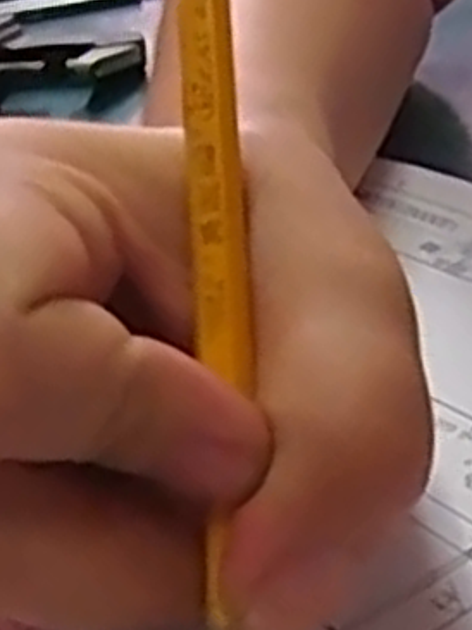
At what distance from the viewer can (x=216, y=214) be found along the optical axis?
15.9 cm

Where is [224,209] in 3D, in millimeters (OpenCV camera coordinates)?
(-2, -14, 159)

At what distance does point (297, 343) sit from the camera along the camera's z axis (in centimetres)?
15.2

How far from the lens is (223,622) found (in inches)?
5.91

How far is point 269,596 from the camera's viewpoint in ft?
0.469

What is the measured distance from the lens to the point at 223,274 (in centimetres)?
15.7

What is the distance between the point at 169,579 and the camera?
0.493 ft

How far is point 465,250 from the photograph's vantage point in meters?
0.270

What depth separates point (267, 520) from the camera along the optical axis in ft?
0.469

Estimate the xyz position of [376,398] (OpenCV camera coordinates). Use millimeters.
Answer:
(17, 10, 147)

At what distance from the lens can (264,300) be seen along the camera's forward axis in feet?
0.516

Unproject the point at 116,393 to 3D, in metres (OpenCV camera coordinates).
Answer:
(-0.014, 0.009, 0.136)
